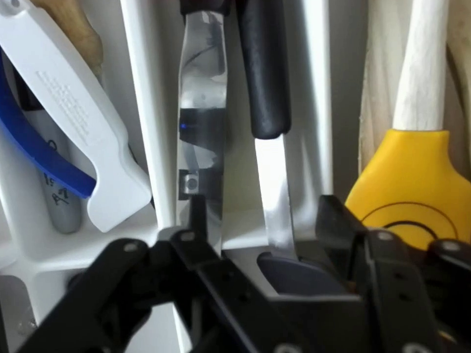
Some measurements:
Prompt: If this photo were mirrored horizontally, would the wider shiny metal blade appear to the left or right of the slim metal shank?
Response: right

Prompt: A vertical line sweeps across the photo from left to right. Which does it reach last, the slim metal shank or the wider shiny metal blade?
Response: the slim metal shank

